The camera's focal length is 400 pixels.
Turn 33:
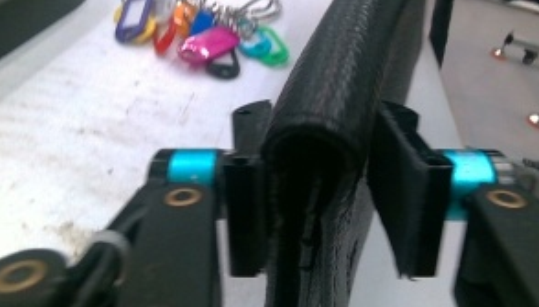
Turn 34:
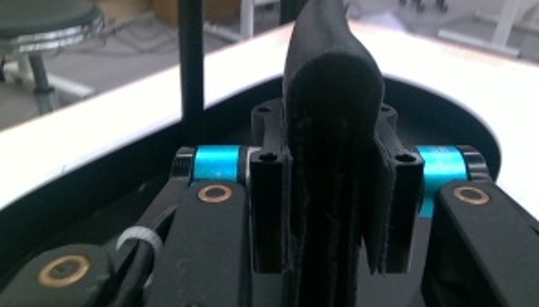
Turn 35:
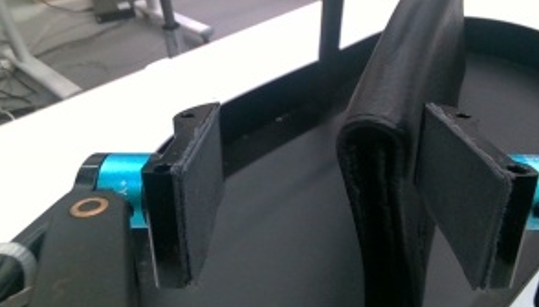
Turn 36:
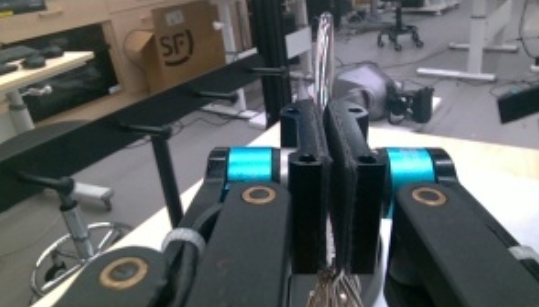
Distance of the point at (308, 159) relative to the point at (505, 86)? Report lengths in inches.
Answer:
101.8 inches or so.
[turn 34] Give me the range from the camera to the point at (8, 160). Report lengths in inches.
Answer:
It's roughly 10.4 inches from the lens.
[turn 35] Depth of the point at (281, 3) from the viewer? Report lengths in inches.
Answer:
76.4 inches.
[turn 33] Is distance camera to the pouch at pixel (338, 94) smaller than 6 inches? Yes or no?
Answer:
Yes.
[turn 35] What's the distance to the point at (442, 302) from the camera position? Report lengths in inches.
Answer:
I'd say 6.3 inches.
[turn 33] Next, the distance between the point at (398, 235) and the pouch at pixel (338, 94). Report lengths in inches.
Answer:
Somewhere around 1.2 inches.
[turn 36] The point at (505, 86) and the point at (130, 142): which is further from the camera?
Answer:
Looks like the point at (505, 86).
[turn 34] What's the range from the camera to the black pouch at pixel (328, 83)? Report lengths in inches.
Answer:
Depth: 3.2 inches.
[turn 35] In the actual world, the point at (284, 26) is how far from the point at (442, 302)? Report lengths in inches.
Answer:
It comes to 11.7 inches.
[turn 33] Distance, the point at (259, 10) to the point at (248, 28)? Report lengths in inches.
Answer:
They're about 2.1 inches apart.
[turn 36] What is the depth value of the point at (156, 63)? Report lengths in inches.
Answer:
Roughly 97.0 inches.
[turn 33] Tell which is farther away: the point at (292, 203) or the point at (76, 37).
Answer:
Probably the point at (76, 37).
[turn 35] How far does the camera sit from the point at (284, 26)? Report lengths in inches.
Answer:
Somewhere near 15.3 inches.
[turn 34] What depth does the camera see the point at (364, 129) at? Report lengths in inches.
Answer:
Approximately 3.3 inches.
